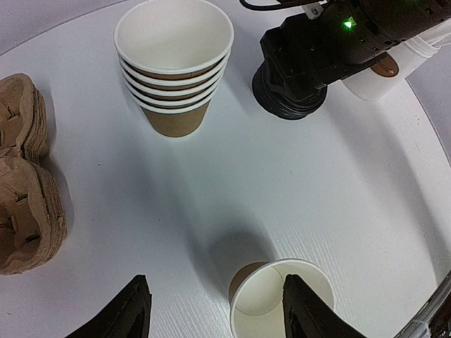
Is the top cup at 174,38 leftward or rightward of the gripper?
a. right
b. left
b
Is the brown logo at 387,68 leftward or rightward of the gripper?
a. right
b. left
a
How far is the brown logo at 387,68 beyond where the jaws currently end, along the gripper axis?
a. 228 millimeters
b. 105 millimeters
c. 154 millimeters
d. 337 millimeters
a
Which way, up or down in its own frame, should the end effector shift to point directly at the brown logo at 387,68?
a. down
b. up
b
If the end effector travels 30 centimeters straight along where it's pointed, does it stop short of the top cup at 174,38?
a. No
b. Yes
a
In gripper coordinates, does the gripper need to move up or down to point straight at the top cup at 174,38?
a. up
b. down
a
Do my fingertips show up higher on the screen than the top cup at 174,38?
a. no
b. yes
a
